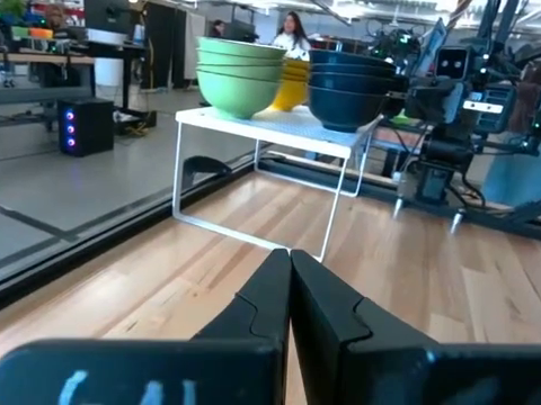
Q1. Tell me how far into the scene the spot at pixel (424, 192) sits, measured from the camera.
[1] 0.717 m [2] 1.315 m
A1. [1] 0.717 m

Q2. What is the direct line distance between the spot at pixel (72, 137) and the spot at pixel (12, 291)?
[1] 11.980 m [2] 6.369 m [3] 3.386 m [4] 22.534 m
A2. [3] 3.386 m

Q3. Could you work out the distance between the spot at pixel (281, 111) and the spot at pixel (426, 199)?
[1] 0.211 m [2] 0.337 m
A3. [2] 0.337 m

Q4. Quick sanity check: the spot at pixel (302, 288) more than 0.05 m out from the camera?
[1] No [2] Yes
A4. [2] Yes

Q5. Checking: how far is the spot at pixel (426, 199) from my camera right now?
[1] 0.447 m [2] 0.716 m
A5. [2] 0.716 m

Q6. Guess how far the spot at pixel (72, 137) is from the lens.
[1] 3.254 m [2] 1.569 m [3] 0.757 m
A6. [1] 3.254 m

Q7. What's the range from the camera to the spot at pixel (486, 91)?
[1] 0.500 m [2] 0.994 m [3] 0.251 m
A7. [1] 0.500 m

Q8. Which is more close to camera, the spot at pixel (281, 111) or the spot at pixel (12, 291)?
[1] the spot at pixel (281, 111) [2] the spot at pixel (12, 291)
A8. [2] the spot at pixel (12, 291)

